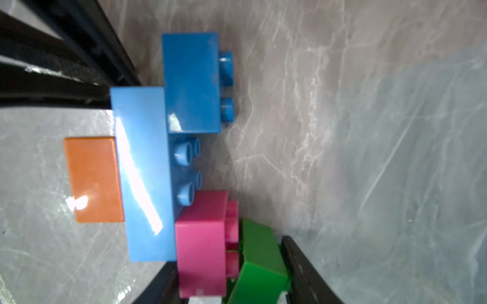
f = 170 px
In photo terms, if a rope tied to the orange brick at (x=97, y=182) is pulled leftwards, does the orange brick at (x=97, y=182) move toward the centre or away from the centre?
away from the centre
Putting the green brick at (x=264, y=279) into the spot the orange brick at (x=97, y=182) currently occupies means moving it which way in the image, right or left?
left
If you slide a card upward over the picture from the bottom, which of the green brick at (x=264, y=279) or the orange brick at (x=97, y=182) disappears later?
the orange brick
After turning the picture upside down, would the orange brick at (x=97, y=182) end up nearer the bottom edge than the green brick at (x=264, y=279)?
yes
